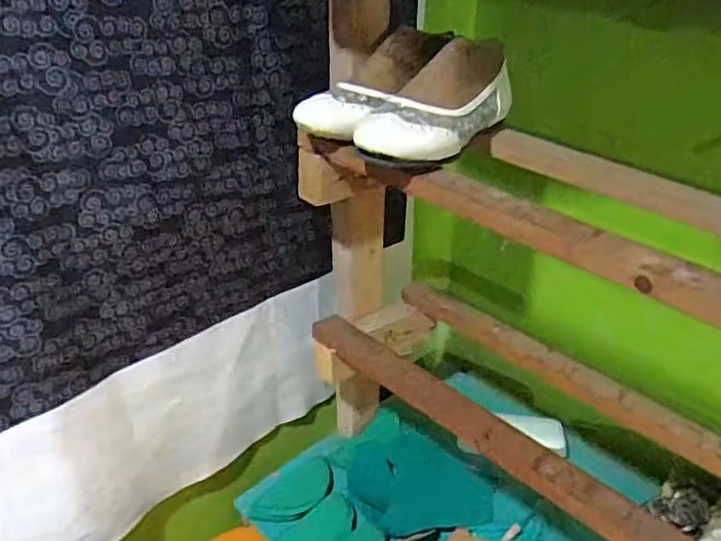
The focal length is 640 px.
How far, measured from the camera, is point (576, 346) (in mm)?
980

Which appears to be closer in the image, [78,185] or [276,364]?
[78,185]

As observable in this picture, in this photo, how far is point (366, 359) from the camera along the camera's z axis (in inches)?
29.88

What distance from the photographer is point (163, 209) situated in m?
0.676

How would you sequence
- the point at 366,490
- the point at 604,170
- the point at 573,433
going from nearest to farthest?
the point at 604,170
the point at 366,490
the point at 573,433

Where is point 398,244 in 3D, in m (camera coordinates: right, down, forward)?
(0.060, -0.041, 1.006)

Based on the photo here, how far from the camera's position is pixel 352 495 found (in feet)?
2.766

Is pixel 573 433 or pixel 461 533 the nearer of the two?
pixel 461 533

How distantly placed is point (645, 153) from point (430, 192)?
0.482m

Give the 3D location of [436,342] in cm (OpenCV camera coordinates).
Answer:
(13.6, 13.0, 115.1)

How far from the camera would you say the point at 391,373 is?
73.6 cm

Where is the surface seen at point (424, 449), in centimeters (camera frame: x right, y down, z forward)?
(9.0, 25.4, 91.0)

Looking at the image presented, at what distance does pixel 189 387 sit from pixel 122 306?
0.164 m

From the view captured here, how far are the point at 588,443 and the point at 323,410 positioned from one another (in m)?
0.409

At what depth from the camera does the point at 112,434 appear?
0.741 metres

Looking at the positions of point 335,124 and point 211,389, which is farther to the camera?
point 211,389

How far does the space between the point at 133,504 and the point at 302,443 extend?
11.28 inches

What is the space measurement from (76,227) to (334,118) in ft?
0.874

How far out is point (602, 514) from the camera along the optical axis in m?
0.561

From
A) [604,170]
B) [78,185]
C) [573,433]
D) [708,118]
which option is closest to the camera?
[78,185]

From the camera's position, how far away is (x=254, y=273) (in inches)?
31.57

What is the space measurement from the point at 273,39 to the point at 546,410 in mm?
698

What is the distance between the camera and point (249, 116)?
0.706 metres
